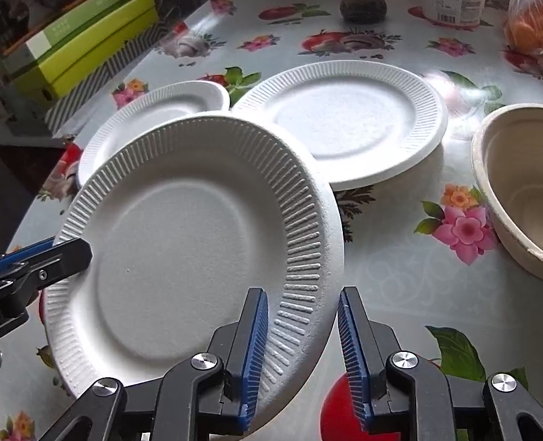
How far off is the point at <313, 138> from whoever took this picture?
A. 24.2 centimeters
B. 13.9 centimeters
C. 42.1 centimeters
A. 24.2 centimeters
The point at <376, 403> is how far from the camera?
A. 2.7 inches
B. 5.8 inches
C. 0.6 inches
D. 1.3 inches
A. 2.7 inches
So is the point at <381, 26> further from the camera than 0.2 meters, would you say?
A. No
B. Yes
B. Yes
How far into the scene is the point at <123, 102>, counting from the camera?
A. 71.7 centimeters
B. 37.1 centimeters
B. 37.1 centimeters
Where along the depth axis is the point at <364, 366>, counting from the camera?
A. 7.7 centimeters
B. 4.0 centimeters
A. 7.7 centimeters
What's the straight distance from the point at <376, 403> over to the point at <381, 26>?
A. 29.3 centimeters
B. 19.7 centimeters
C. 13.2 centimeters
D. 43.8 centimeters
D. 43.8 centimeters
